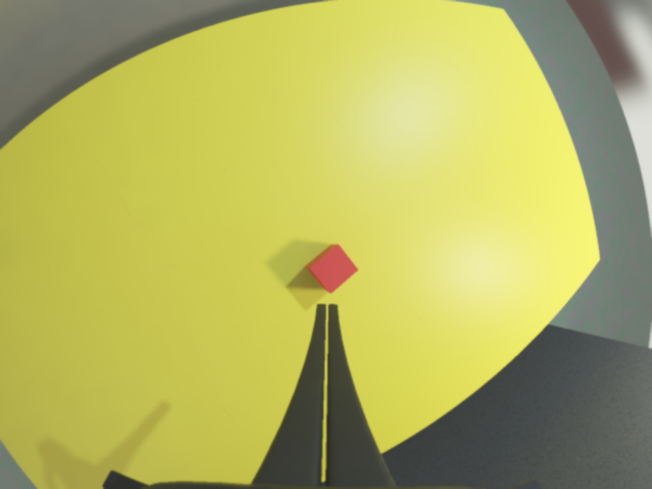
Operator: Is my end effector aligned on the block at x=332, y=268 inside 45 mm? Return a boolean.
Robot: true
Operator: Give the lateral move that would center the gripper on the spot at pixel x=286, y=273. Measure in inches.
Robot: 1.7 in to the left
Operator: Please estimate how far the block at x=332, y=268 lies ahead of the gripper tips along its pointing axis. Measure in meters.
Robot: 0.139 m
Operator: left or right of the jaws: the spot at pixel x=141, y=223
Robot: left
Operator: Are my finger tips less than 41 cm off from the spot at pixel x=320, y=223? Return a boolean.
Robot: true
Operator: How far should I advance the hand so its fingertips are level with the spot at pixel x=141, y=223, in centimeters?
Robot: 13.3 cm
